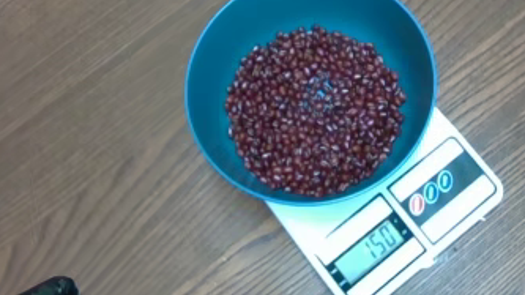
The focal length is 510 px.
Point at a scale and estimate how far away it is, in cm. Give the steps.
Location: (372, 237)
Opposite edges: (311, 262), (469, 144)
Span in the image = sqrt((469 - 311)^2 + (262 - 144)^2) = 197 px
Physical span ≈ 15.2 cm
Distance from the camera = focal length * physical span / span in the image = 510 * 15.2 / 197 = 39.4 cm
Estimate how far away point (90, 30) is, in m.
0.485
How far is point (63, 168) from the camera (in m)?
0.441
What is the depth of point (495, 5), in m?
0.463
